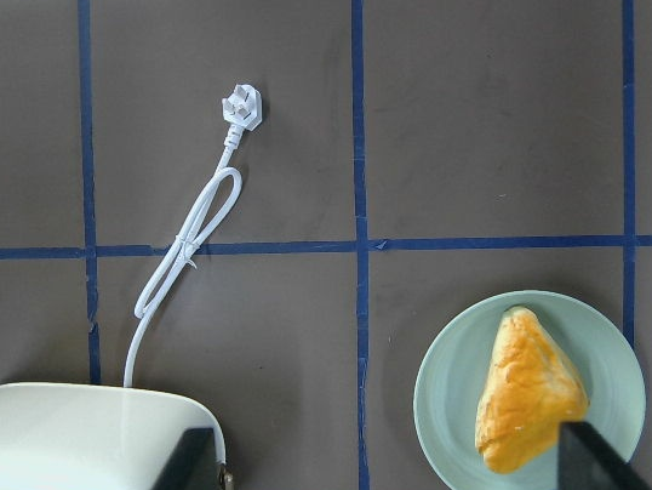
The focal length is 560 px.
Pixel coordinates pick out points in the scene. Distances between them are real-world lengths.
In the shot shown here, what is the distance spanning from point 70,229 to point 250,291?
17.2 cm

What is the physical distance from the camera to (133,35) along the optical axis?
502 mm

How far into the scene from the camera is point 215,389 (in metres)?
0.522

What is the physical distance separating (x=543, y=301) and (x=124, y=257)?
1.227ft

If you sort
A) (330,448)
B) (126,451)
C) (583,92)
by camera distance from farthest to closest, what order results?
(330,448) → (583,92) → (126,451)

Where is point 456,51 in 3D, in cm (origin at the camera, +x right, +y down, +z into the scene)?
(11.4, -17.0, 48.9)

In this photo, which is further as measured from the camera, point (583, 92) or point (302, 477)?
point (302, 477)

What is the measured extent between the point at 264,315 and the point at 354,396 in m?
0.109

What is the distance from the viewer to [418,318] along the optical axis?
508 mm

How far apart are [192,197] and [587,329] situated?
367 millimetres

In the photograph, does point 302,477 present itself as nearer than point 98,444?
No

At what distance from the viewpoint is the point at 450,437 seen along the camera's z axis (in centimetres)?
50.8

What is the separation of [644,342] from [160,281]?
438mm

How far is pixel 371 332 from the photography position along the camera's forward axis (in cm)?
51.1

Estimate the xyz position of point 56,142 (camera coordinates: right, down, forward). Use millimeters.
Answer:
(-243, -92, 512)

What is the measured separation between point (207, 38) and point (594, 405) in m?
0.475

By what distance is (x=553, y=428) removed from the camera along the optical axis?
0.469 m

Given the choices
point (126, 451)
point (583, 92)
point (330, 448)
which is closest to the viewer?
point (126, 451)

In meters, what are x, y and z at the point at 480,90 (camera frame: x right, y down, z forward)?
(0.136, -0.136, 0.490)

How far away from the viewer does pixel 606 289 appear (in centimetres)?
49.8

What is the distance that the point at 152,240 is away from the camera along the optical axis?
20.29 inches

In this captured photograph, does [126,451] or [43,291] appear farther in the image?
[43,291]

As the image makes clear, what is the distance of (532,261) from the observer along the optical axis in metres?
0.499
